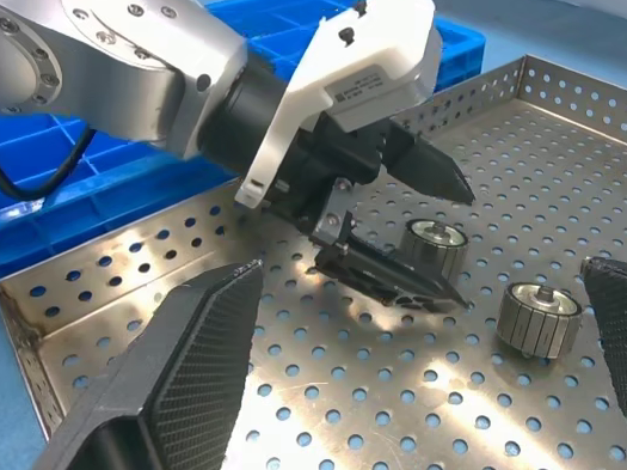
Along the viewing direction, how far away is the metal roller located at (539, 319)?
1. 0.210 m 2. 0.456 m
1. 0.210 m
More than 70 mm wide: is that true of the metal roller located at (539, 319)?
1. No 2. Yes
1. No
